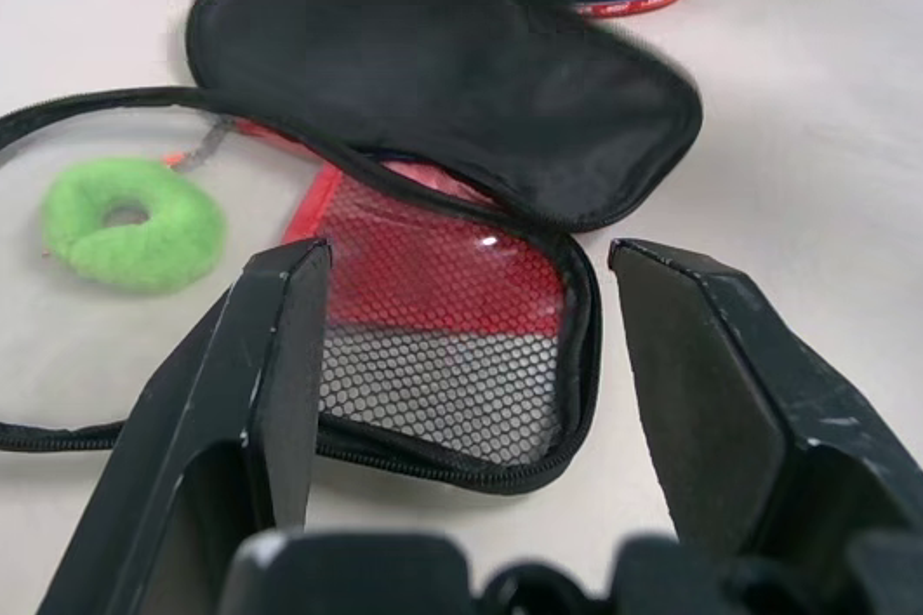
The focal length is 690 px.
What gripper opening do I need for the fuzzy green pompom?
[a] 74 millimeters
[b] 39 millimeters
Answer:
[a] 74 millimeters
